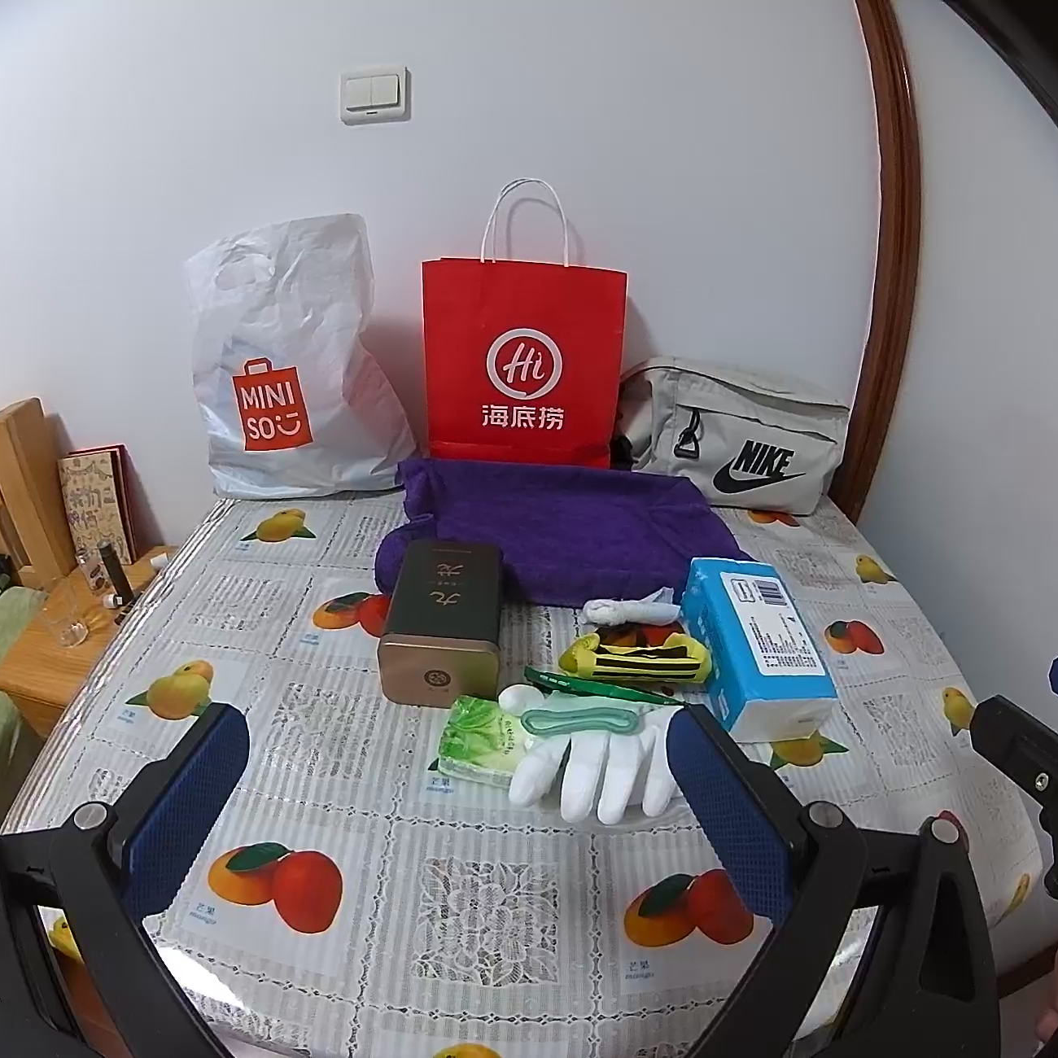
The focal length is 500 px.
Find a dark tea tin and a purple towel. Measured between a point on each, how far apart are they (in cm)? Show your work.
Dark tea tin: pixel (444, 622), depth ≈ 33.5 cm
Purple towel: pixel (564, 521), depth ≈ 55.4 cm
Difference in the image plane ≈ 15.6 cm
Depth difference = 55.4 - 33.5 = 21.9 cm
Straight-line distance = √(difference in the image plane² + depth difference²) = √(15.6² + 21.9²) = 26.9 cm
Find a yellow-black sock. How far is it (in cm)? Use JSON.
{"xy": [639, 655], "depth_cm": 32.9}
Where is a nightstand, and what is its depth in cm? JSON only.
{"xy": [70, 644], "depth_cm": 60.3}
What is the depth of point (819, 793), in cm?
26.9
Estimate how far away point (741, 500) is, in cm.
58.5
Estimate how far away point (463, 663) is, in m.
0.325
